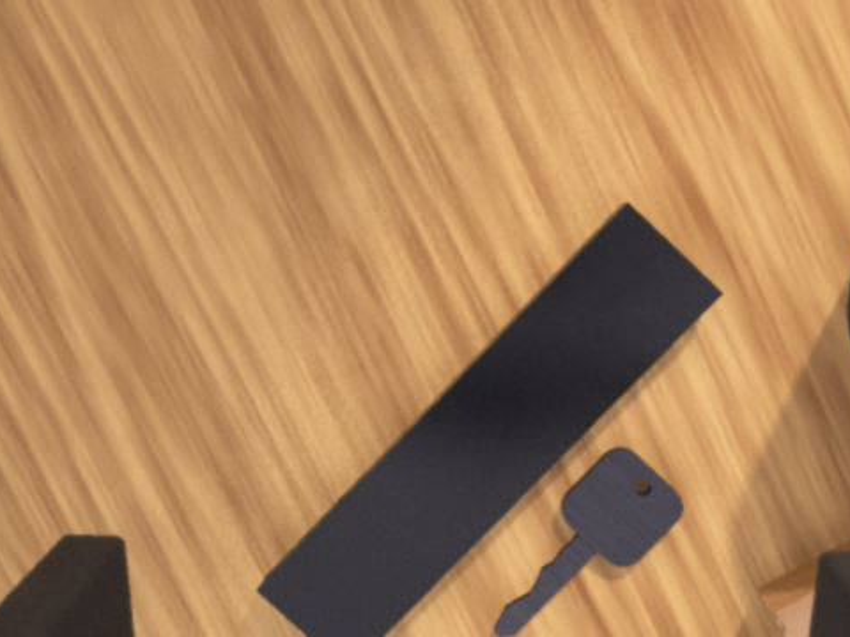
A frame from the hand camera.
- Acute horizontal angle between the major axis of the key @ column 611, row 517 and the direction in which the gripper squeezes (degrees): 48
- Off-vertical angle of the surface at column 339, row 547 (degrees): 90
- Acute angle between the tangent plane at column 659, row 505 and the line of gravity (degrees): 90
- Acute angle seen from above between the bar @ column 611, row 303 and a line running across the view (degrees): 47
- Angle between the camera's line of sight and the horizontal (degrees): 82
